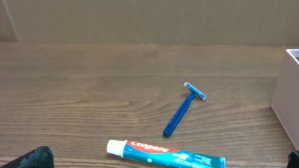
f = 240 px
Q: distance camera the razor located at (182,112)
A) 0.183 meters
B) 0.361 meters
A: B
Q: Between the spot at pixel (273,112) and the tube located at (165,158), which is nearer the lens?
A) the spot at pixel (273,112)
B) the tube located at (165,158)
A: B
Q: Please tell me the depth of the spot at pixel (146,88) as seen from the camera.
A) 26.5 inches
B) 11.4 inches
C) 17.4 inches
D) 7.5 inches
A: C
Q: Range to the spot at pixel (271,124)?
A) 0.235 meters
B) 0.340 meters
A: B
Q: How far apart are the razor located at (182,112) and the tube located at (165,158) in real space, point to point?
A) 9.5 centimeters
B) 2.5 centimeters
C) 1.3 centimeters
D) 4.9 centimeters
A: A
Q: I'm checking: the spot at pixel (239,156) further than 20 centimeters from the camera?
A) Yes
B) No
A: A
